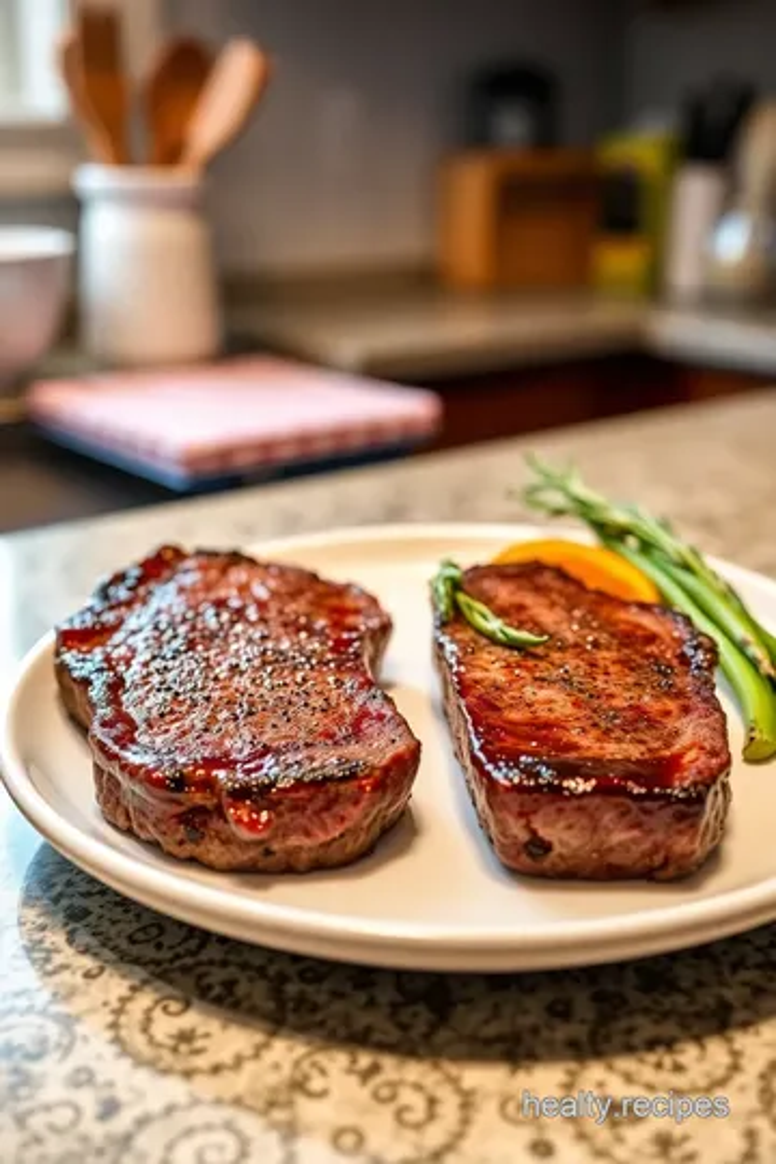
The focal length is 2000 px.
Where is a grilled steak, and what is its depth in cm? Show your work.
Position in the image: (238, 710)
Edges: (82, 611), (397, 818)
Span in pixels = √((397 − 82)² + (818 − 611)²) = 377 px
Actual span ≈ 11.5 cm
Distance = focal length × actual span ÷ span in pixels = 2000 × 11.5 ÷ 377 = 61.0 cm
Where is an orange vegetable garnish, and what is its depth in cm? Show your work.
Position in the image: (585, 567)
Edges: (507, 546), (656, 589)
Span in pixels = √((656 − 507)² + (589 − 546)²) = 155 px
Actual span ≈ 5.5 cm
Distance = focal length × actual span ÷ span in pixels = 2000 × 5.5 ÷ 155 = 71.0 cm
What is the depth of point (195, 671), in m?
0.63
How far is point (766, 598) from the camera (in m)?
0.70
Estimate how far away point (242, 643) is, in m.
0.64
